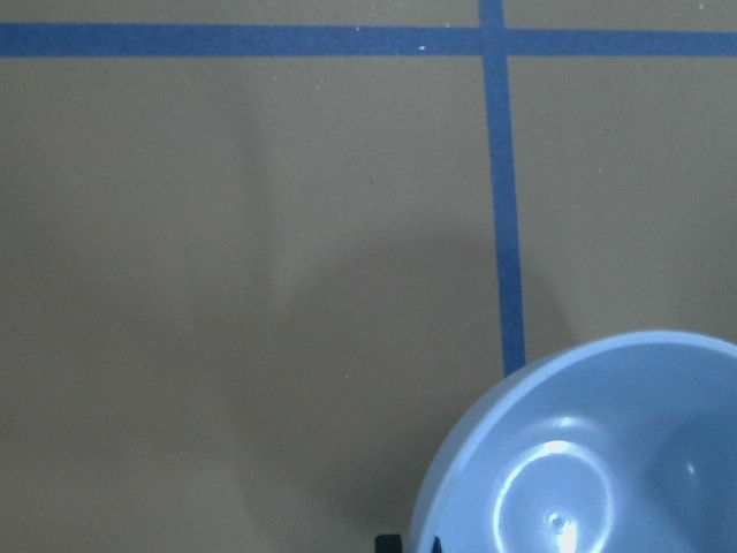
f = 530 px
The depth of the point at (530, 416) is 17.8 cm.
The range from the camera to the point at (252, 339) is 18.0 cm.
Between the point at (381, 154) and the point at (631, 177), the greater distance from the camera belongs to the point at (631, 177).
The camera is separated from the point at (460, 370) by 20.1 cm.
Relative to the camera, the point at (393, 389) sits at a depth of 19.5 cm.
The estimated depth of the point at (727, 418) from the camera is 16.9 cm.
Straight-line distance, the point at (252, 339) to the point at (460, 370): 7.8 cm.
